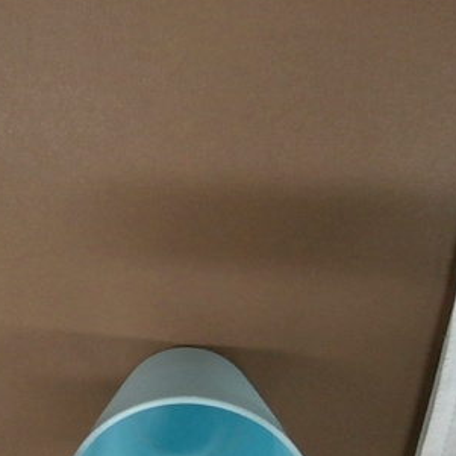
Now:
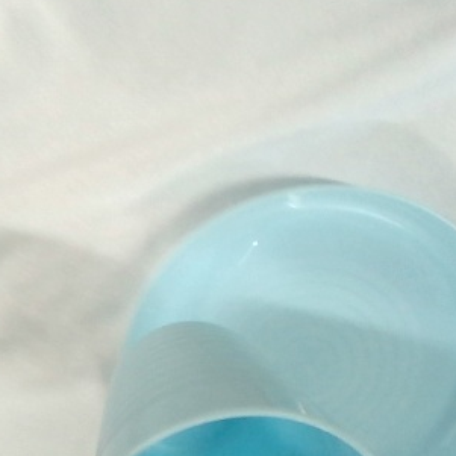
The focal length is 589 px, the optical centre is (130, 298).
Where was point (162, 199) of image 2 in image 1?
out of view
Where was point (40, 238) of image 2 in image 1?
out of view
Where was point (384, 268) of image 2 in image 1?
out of view
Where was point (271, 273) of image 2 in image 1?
out of view
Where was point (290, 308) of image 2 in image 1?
out of view
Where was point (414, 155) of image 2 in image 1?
out of view
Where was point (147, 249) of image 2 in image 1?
out of view
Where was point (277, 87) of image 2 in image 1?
out of view
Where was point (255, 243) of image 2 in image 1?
out of view
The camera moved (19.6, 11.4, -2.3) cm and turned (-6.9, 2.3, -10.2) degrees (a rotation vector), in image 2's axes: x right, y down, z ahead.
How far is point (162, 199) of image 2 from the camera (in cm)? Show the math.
Same point in image 1: out of view, so can't triangulate
Depth by eye ≈ 27.7 cm
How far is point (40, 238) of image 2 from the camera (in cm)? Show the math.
Same point in image 1: out of view, so can't triangulate
Depth by eye ≈ 28.8 cm
